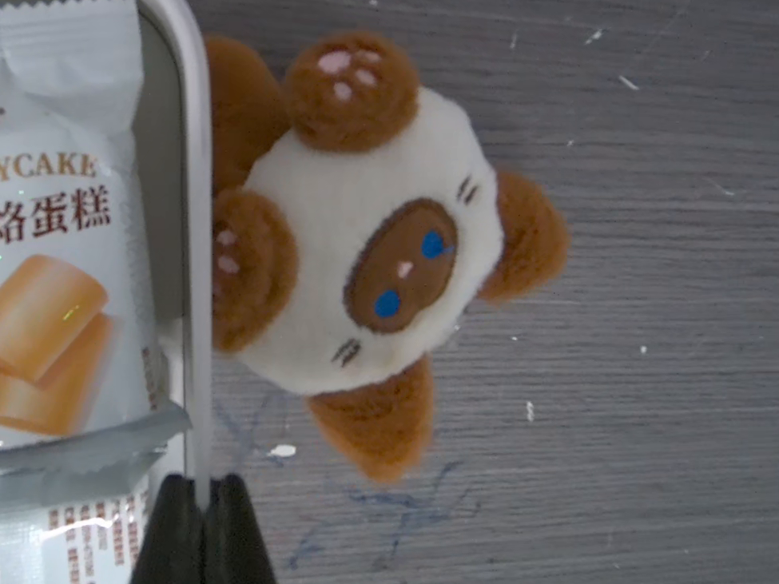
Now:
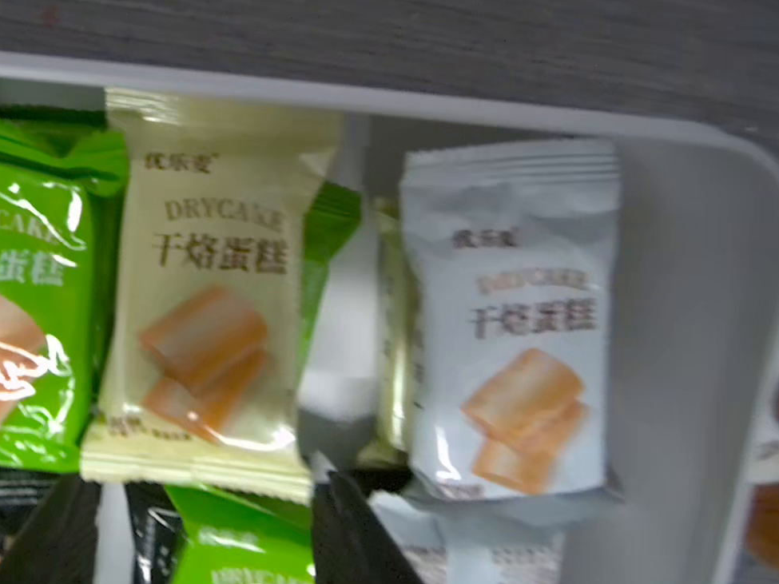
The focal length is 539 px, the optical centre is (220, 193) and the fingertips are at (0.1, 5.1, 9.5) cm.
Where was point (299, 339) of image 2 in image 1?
out of view
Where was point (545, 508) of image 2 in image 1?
[98, 449]
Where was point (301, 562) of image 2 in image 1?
out of view
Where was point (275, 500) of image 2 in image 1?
out of view
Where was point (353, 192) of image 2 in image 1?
out of view
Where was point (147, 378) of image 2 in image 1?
out of view
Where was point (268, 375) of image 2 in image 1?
out of view
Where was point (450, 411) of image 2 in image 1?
out of view
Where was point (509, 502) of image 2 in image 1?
[44, 449]
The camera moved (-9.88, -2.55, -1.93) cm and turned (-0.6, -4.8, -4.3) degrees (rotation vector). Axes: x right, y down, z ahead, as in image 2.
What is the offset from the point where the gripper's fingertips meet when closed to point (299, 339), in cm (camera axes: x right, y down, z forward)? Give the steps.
Same point in image 1: out of view, so can't triangulate
Estimated depth ~ 12.1 cm
Right of the camera ~ 1.8 cm
Down from the camera ~ 3.1 cm
Offset = (right, down, depth) - fingertips = (1.8, 3.1, 12.1) - (0.1, 5.1, 9.5) = (1.7, -2.0, 2.6) cm
Would closing now pinch that exact spot? no
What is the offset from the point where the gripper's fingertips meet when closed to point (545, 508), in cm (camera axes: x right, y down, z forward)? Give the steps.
Same point in image 1: (98, 449)
Lens distortion: small
Without the rotation = (98, 449) rotated by (0.6, 4.8, 4.3) degrees = (127, 430)
Parallax in x = 127 - 545 = -418 px
Pixels from centre = 127 - 220 = -93 px
Depth = (focal length * move right - pixels from centre * move ahead) / parallax = (539 * (-9.88) - (-93) * (-1.93)) / (-418) = (-5325.32 - 179.49) / (-418) = -5504.81 / (-418) = 13.2 cm
Right of the camera ~ 8.0 cm
Down from the camera ~ 7.2 cm
Offset = (right, down, depth) - fingertips = (8.0, 7.2, 13.2) - (0.1, 5.1, 9.5) = (7.9, 2.1, 3.7) cm
Would closing now pinch that exact spot? no
